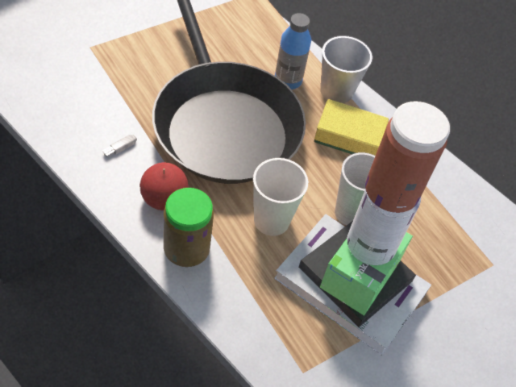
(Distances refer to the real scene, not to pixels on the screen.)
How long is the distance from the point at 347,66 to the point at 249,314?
0.484m

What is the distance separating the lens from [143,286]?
2.058 metres

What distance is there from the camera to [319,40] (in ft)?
8.801

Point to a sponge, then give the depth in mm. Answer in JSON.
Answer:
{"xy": [350, 129], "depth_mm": 1202}

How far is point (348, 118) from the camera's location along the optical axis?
47.85 inches

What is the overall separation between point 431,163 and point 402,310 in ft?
1.021

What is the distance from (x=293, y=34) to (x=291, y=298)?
0.424m

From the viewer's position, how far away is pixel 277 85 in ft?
4.066

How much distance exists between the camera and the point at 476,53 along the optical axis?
2.731 m

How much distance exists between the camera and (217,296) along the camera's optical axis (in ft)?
3.449

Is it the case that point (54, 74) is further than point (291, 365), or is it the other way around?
point (54, 74)

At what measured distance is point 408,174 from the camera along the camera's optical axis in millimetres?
809

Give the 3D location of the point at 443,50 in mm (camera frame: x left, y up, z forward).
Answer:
(-668, 515, 2722)

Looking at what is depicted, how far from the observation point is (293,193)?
1.101m

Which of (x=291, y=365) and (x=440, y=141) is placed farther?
(x=291, y=365)

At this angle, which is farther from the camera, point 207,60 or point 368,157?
point 207,60

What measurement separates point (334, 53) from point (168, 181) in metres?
0.386

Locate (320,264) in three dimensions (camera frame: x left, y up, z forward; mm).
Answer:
(-86, -98, 1044)

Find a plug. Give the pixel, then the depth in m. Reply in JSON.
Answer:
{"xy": [120, 145], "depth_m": 1.168}
